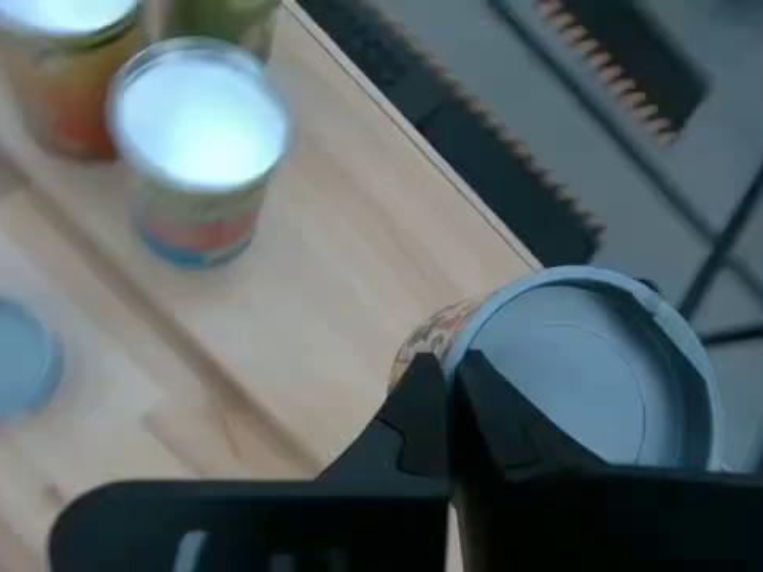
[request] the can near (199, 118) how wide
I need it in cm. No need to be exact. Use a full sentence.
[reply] The real width of the can near (199, 118) is roughly 6 cm.
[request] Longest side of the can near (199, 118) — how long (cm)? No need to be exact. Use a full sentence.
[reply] The estimated length of the can near (199, 118) is 11 cm.
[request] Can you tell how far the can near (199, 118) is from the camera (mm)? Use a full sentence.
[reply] The camera sees the can near (199, 118) at a depth of 206 mm.
